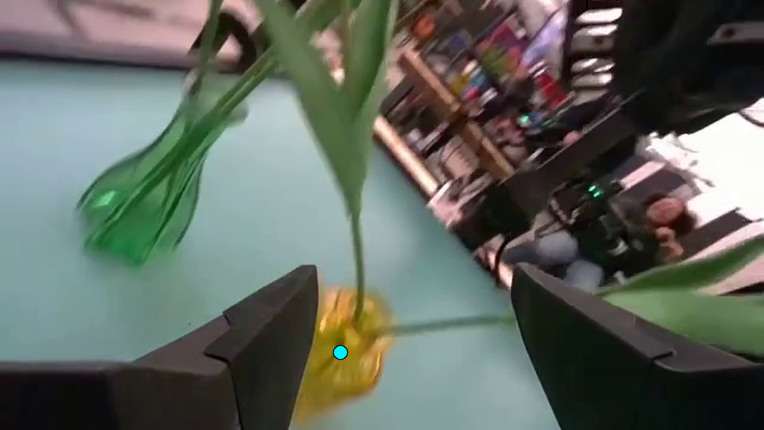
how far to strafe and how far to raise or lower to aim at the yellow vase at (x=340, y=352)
36 millimeters to the left, then 95 millimeters down
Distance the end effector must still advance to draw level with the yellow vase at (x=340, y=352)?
87 millimeters
